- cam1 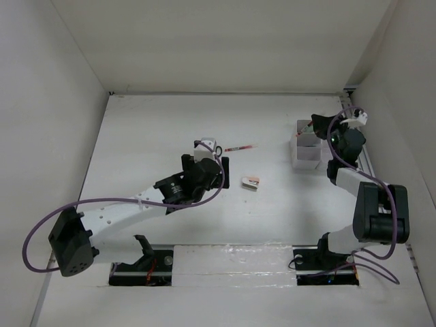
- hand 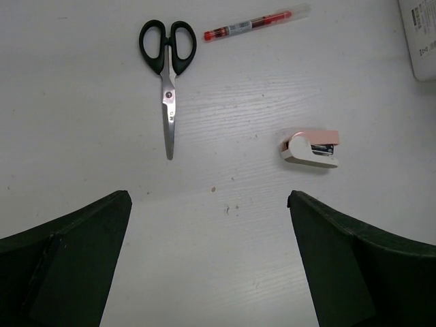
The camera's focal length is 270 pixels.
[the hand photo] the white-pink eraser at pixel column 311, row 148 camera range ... 29 centimetres
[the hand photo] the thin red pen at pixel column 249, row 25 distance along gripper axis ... 25 centimetres
